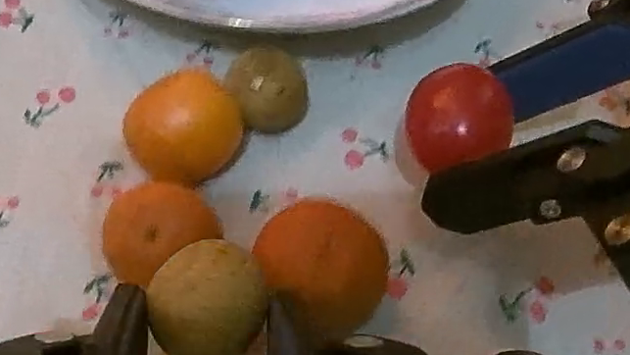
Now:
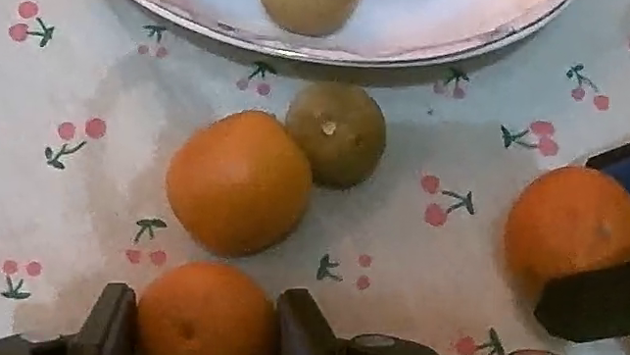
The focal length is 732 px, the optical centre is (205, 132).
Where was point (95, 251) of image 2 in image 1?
[65, 188]
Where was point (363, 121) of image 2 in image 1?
[287, 76]
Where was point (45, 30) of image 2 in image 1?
[26, 18]
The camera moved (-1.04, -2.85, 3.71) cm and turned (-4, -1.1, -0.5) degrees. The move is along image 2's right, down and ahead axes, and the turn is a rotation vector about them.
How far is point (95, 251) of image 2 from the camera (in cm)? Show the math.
In image 1: (65, 188)
Lens distortion: small
With the camera's turn undone = (65, 188) rotated by (4, 1.1, 0.5) degrees = (80, 136)
Disparity in y = 136 - 251 = -115 px
Pixels from centre = 136 - 132 = 4 px
Depth = (focal length · move down - pixels from centre · move ahead) / disparity = (732 · (-2.85) - 4 · 3.71) / (-115) = (-2086.2 - 14.84) / (-115) = -2101.04 / (-115) = 18.3 cm
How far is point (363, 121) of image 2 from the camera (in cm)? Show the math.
In image 1: (287, 76)
Lens distortion: small
With the camera's turn undone = (287, 76) rotated by (4, 1.1, 0.5) degrees = (303, 25)
Disparity in y = 25 - 121 = -96 px
Pixels from centre = 25 - 132 = -107 px
Depth = (focal length · move down - pixels from centre · move ahead) / disparity = (732 · (-2.85) - (-107) · 3.71) / (-96) = (-2086.2 - (-396.97)) / (-96) = -1689.23 / (-96) = 17.6 cm
